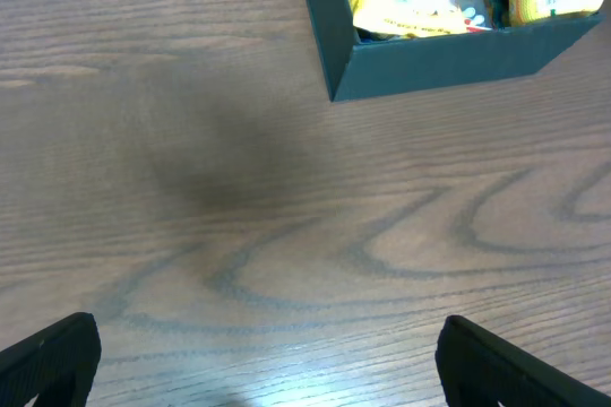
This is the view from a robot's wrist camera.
- the small blue box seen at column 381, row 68 offset from gripper (L/R): Right by 9.3cm
- range to the small blue box: 29.2cm
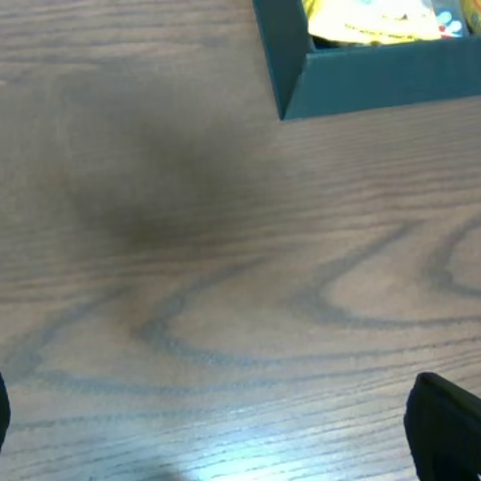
- the small blue box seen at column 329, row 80 offset from gripper (L/R): Right by 8.4cm
- range to the small blue box: 29.0cm
